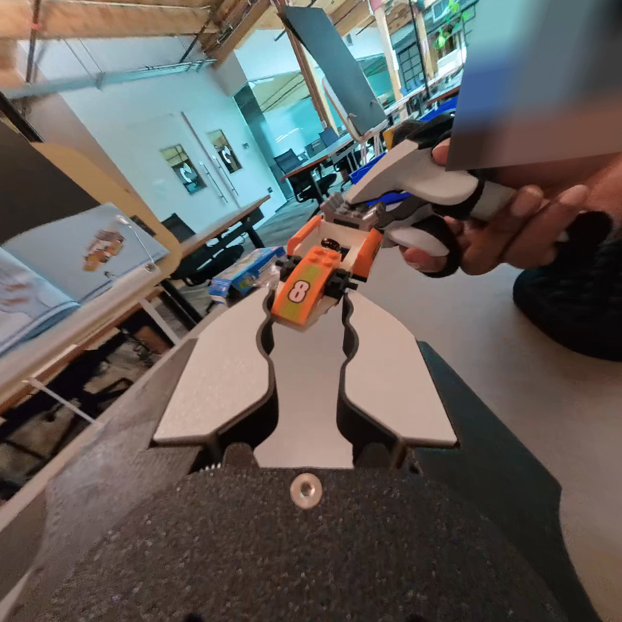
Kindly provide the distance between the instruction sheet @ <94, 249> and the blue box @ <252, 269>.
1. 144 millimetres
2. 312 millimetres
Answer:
2
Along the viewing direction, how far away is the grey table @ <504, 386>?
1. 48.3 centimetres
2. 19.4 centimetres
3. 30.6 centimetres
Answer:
2
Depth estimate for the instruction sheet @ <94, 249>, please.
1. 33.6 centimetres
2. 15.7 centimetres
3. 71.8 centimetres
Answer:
1
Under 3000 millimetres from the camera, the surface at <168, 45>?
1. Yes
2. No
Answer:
2
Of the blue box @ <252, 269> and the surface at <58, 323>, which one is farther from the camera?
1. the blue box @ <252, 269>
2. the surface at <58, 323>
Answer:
1
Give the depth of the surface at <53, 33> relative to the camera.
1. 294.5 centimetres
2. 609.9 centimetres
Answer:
1
